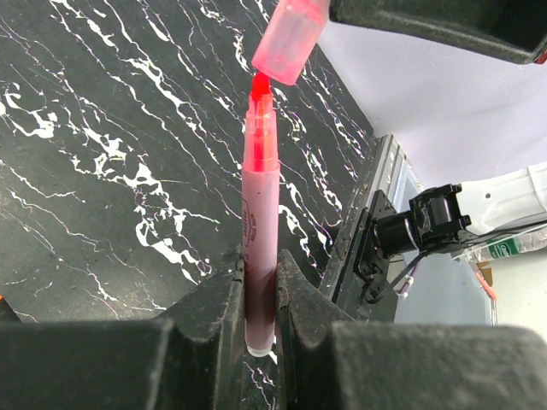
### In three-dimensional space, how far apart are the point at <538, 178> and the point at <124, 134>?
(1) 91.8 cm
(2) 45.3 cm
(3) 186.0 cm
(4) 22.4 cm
2

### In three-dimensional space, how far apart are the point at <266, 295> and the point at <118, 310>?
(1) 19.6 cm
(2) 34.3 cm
1

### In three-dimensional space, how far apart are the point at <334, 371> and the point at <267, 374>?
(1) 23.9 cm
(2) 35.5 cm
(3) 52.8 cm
2

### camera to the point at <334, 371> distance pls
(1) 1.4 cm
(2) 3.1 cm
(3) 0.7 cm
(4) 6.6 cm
2

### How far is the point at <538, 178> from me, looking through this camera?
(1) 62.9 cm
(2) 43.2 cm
2

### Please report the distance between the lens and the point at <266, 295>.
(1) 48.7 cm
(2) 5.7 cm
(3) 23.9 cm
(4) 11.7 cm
4

